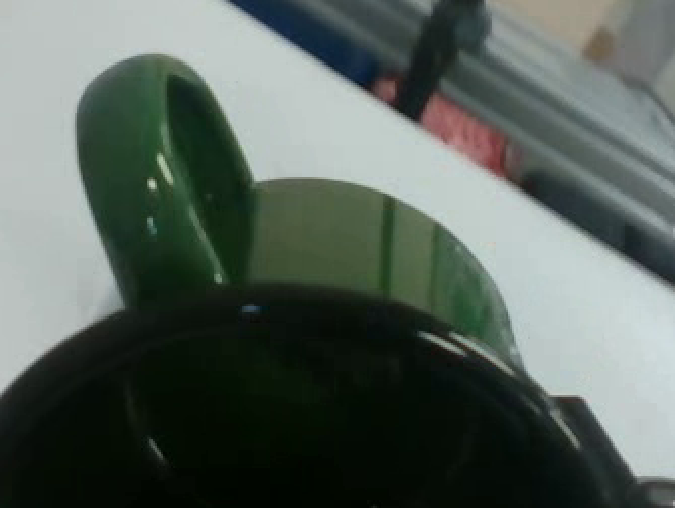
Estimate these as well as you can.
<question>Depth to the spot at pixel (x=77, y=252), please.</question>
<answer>Around 58.1 centimeters.</answer>
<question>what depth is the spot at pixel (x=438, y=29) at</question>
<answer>The spot at pixel (x=438, y=29) sits about 75.9 centimeters away.</answer>
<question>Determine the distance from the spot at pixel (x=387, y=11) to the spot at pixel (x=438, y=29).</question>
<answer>~17.2 centimeters</answer>
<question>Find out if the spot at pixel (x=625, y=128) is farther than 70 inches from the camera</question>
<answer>no</answer>
